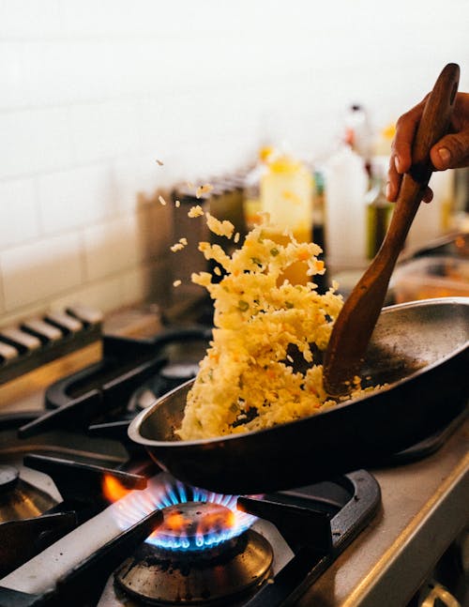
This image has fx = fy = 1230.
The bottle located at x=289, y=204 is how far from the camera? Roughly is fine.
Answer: 183 cm.
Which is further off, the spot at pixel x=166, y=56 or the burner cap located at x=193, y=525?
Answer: The spot at pixel x=166, y=56.
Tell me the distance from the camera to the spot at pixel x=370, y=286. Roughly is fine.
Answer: 107 cm.
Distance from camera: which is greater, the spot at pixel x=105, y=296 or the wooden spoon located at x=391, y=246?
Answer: The spot at pixel x=105, y=296.
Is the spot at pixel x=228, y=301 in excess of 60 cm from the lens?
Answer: Yes.
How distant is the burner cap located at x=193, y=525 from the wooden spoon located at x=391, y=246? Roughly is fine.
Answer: 30 cm.
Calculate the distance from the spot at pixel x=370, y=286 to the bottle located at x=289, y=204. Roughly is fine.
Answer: 77 cm.
